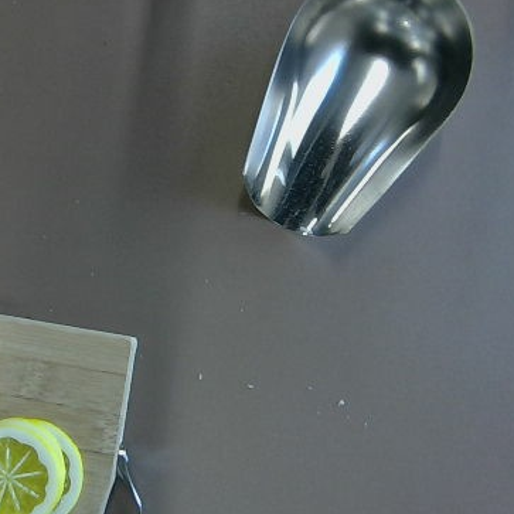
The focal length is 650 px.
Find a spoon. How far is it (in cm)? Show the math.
Location: (373, 67)
Edges: (291, 28), (460, 97)
Size in the image = sqrt((460 - 291)^2 + (97 - 28)^2) = 183 px
Real size ≈ 9.7 cm
Depth = focal length * real size / size in the image = 650 * 9.7 / 183 = 34.5 cm
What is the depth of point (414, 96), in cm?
35.6
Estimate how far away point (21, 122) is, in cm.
39.8
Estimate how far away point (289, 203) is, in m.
0.37
